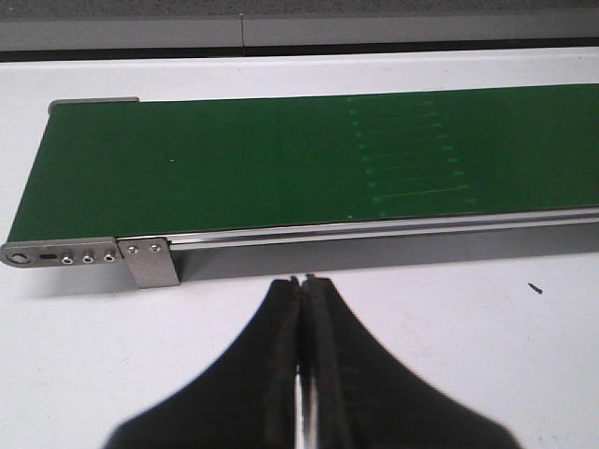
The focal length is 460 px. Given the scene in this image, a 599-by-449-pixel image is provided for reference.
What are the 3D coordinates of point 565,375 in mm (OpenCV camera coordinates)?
(201, 130, 350)

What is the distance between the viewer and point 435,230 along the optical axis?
1.188 feet

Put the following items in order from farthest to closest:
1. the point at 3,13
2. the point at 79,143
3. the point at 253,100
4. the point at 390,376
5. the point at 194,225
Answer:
1. the point at 3,13
2. the point at 253,100
3. the point at 79,143
4. the point at 194,225
5. the point at 390,376

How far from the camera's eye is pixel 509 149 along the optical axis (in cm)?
40.1

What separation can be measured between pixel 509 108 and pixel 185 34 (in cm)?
38.2

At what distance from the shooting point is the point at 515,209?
359mm

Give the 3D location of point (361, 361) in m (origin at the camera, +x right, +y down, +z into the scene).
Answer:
(0.010, 0.026, 0.076)

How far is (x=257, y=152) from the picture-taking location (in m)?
0.388

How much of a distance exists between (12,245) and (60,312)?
0.242 ft

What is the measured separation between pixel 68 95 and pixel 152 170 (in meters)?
0.231

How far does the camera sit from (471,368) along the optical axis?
350 millimetres

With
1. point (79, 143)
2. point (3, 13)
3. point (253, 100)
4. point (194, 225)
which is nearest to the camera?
point (194, 225)

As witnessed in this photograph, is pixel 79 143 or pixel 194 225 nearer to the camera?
pixel 194 225

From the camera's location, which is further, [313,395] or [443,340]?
[443,340]

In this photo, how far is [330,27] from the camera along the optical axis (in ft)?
1.898

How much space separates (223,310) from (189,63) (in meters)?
0.339

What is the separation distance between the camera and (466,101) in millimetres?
439

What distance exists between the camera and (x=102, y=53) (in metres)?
0.575

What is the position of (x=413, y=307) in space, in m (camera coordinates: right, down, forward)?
(0.093, 0.086, 0.380)

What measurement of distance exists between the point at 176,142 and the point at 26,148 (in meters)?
0.192

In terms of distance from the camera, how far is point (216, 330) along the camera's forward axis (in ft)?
1.183

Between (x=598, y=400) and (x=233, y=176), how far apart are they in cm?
32.1

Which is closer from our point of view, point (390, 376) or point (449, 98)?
point (390, 376)
